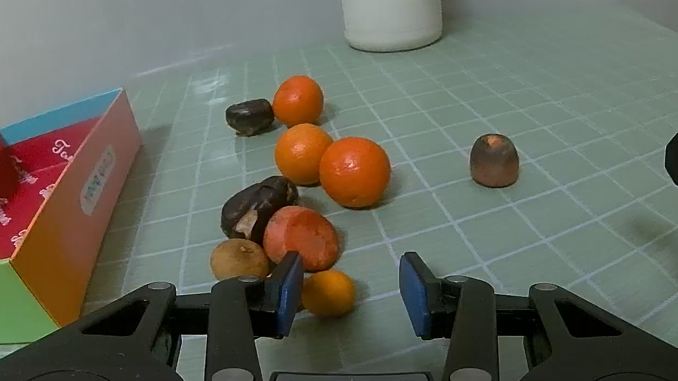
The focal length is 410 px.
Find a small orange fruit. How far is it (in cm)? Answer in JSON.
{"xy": [353, 167], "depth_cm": 21.2}
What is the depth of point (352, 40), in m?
0.483
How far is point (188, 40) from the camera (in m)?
0.526
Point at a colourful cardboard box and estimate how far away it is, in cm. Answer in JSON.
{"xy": [10, 235], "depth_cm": 23.6}
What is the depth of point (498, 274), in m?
0.170
